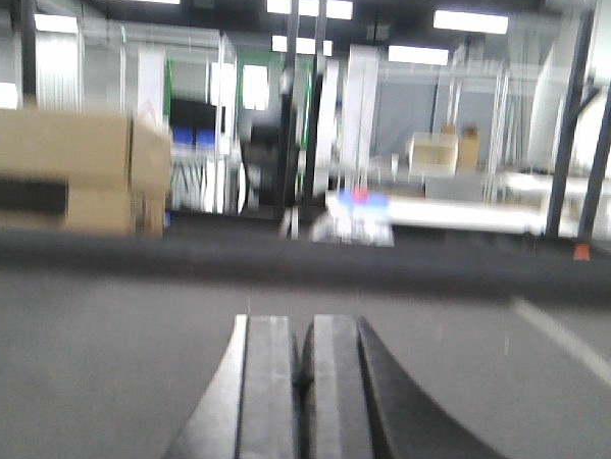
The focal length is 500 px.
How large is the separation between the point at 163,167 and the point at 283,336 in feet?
3.65

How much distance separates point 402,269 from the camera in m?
0.97

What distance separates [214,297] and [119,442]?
41.3 centimetres

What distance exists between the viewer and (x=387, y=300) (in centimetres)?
93.0

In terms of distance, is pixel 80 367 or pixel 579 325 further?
pixel 579 325

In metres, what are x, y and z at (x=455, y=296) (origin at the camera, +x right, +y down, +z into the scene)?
(0.289, 0.129, 0.985)

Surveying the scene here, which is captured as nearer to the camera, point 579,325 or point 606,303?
point 579,325

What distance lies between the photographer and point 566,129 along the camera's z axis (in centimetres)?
187.7

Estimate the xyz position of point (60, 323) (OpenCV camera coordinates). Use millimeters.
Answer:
(-347, 134, 723)

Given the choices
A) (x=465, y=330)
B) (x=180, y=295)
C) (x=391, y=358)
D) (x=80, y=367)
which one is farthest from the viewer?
(x=180, y=295)

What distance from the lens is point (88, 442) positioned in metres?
0.47

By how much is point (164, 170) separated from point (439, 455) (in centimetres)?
115.8

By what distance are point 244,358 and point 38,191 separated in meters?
0.99

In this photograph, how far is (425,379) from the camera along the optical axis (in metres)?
0.64

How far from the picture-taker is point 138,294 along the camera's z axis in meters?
0.87

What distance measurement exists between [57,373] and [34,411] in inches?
3.10

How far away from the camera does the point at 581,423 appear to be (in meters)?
0.56

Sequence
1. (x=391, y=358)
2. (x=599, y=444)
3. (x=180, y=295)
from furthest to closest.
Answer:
(x=180, y=295), (x=599, y=444), (x=391, y=358)

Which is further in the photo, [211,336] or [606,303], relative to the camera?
[606,303]

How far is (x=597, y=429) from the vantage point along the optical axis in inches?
21.74

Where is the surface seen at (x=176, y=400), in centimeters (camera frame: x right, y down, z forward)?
(-13.9, 18.5, 55.3)

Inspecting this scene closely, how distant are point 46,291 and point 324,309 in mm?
465

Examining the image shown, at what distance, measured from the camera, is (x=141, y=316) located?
772 mm
